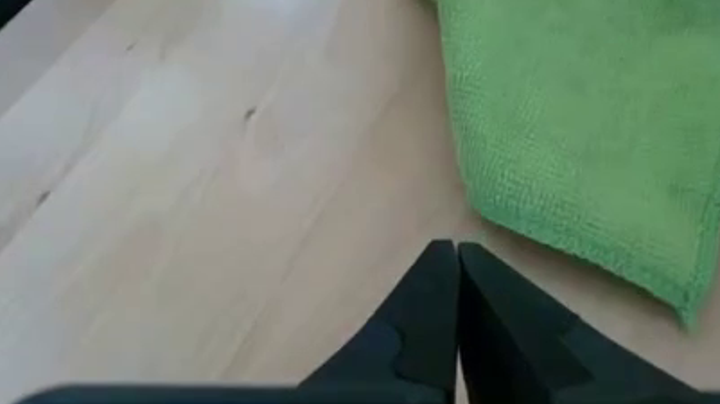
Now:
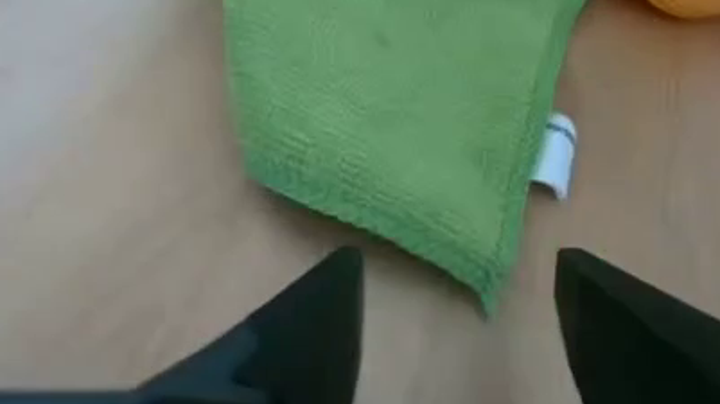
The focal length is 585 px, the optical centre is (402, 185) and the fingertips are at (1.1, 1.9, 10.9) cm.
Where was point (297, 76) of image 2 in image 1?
[508, 126]
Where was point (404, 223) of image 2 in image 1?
[608, 249]
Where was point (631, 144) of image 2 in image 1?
out of view
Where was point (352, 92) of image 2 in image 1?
[556, 136]
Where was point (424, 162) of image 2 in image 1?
[624, 195]
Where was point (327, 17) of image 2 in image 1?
[530, 71]
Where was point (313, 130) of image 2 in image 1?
[525, 172]
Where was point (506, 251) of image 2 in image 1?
[704, 274]
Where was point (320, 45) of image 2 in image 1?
[526, 98]
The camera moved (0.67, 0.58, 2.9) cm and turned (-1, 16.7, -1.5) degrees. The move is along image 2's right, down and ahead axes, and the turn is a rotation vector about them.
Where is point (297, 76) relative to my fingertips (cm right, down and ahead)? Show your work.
Match in image 1: (508, 126)
Lens distortion: small
Corrected for the turn = (508, 126) rotated by (1, -16.7, 1.5) degrees = (338, 117)
Disparity in x = 338 - 297 = 41 px
Pixels from centre = 338 - 402 = -64 px
Depth = (focal length * move right - pixels from centre * move ahead) / disparity = (585 * 0.67 - (-64) * 2.9) / 41 = (391.95 - (-185.6)) / 41 = 577.55 / 41 = 14.1 cm
Right of the camera = (x - centre x) * depth / focal length = (297 - 402) * 14.1 / 585 = -2.5 cm
Down from the camera = (y - centre y) * depth / focal length = (76 - 185) * 14.1 / 585 = -2.6 cm
Offset = (right, down, depth) - fingertips = (-2.5, -2.6, 14.1) - (1.1, 1.9, 10.9) = (-3.6, -4.5, 3.2) cm
Would the fingertips close on that exact spot? no
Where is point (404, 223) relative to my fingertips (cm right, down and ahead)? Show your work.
Match in image 1: (608, 249)
Lens distortion: small
Corrected for the turn = (608, 249) rotated by (1, -16.7, 1.5) degrees = (428, 238)
Disparity in x = 428 - 404 = 24 px
Pixels from centre = 428 - 402 = 26 px
Depth = (focal length * move right - pixels from centre * move ahead) / disparity = (585 * 0.67 - 26 * 2.9) / 24 = (391.95 - 75.4) / 24 = 316.55 / 24 = 13.2 cm
Right of the camera = (x - centre x) * depth / focal length = (404 - 402) * 13.2 / 585 = 0.0 cm
Down from the camera = (y - centre y) * depth / focal length = (223 - 185) * 13.2 / 585 = 0.9 cm
Offset = (right, down, depth) - fingertips = (0.0, 0.9, 13.2) - (1.1, 1.9, 10.9) = (-1.1, -1.0, 2.3) cm
Would the fingertips close on that exact spot? no
